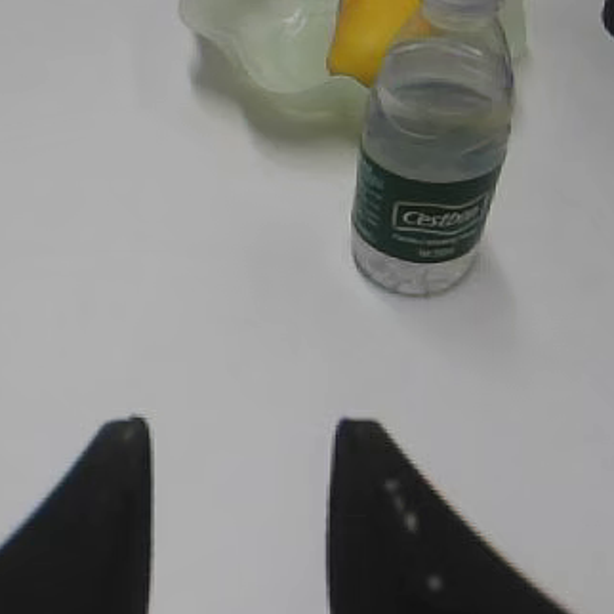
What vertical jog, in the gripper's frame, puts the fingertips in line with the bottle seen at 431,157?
Down 3.3 cm.
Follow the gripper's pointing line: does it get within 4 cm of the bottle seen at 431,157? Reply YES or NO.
NO.
